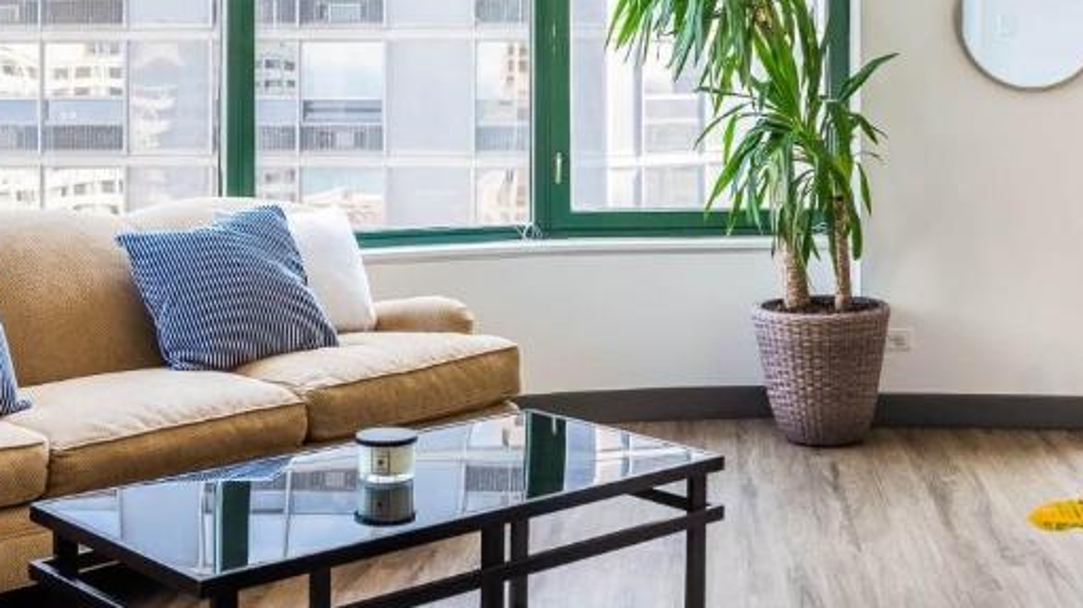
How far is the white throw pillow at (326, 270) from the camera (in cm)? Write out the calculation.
Edges: (315, 208), (357, 332)
Physical size ~ 38.3 cm
Size in the image = sqrt((357 - 315)**2 + (332 - 208)**2) = 131 px
Focal length ~ 1580 px
Distance from the camera = focal length * physical size / size in the image = 1580 * 38.3 / 131 = 461.9 cm
